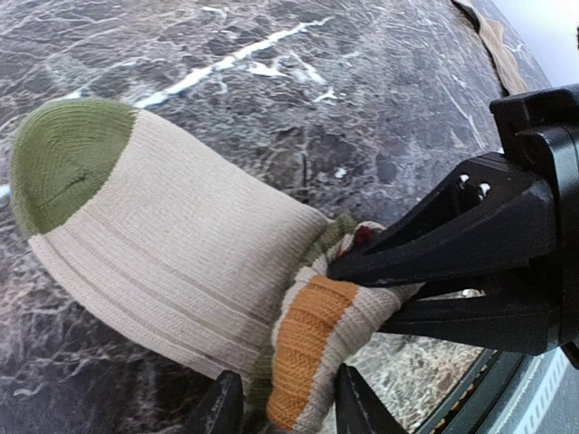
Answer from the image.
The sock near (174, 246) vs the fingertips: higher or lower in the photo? Higher
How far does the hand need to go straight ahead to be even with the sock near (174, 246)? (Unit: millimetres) 31 mm
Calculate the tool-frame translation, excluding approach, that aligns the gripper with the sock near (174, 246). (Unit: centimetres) Left 4.1 cm; up 3.4 cm
